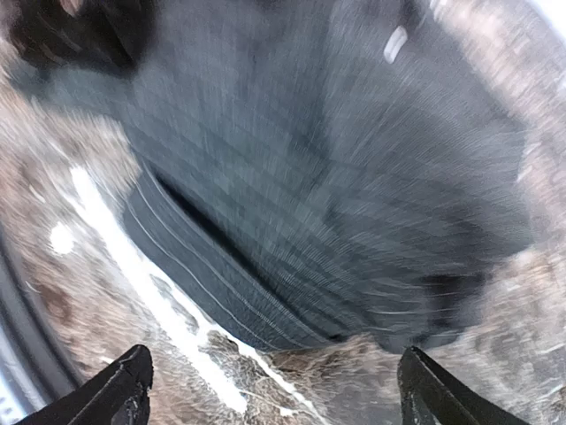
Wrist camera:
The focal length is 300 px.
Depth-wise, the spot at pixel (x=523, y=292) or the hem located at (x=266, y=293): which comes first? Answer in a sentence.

That would be the hem located at (x=266, y=293).

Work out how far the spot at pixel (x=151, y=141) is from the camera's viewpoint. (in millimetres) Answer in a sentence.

The spot at pixel (x=151, y=141) sits about 176 millimetres away.

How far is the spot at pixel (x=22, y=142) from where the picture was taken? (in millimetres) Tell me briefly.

182 millimetres.

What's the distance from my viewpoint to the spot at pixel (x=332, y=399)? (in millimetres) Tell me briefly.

171 millimetres, roughly.

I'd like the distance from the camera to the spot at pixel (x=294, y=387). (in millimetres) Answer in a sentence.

The spot at pixel (x=294, y=387) sits about 171 millimetres away.

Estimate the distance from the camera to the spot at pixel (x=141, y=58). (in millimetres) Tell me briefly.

185 millimetres from the camera.

